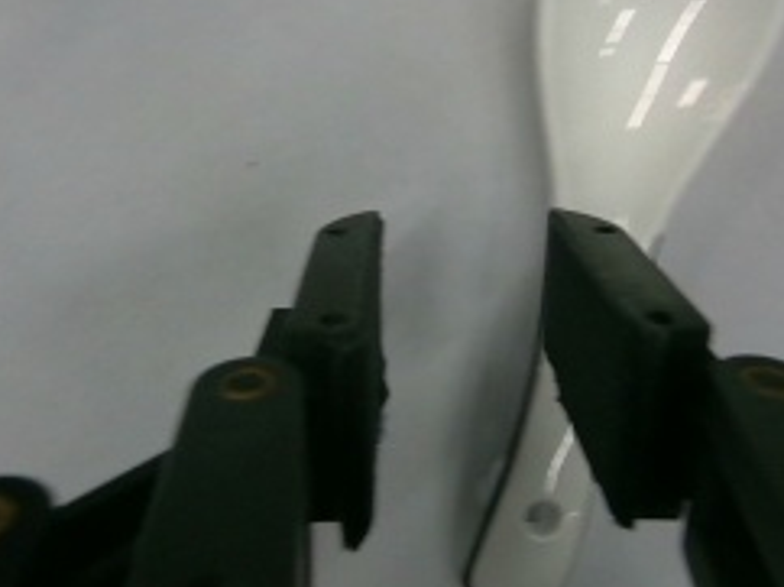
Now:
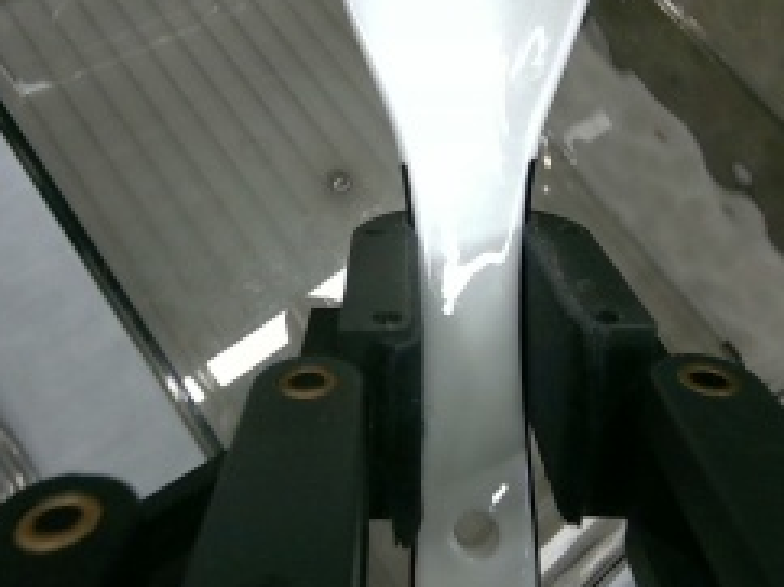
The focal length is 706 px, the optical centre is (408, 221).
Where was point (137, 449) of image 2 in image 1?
out of view
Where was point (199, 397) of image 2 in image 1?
out of view
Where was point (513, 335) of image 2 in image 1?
moved
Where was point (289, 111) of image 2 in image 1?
out of view
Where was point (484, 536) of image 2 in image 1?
moved
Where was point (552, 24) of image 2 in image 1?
moved
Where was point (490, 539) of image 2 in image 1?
moved
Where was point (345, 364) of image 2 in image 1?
on the gripper
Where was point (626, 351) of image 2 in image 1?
on the gripper
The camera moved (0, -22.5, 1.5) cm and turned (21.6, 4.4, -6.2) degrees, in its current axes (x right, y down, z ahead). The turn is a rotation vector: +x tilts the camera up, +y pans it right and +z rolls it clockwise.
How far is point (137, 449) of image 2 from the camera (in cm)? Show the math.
Match in image 1: out of view, so can't triangulate
Estimated depth: about 18.6 cm
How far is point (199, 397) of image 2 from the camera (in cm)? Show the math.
Match in image 1: out of view, so can't triangulate
Estimated depth: about 19.3 cm
